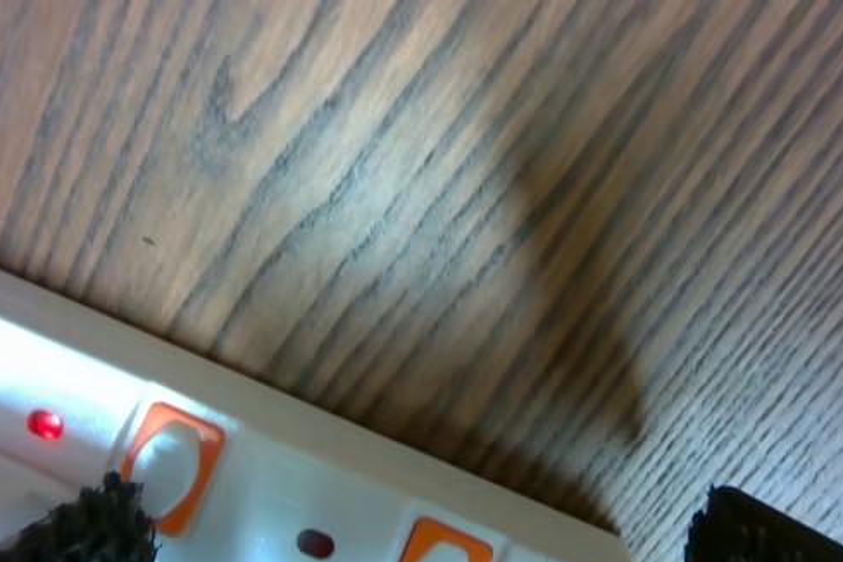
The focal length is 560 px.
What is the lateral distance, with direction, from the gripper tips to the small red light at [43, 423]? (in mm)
left 72

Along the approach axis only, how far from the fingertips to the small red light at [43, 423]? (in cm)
1.2

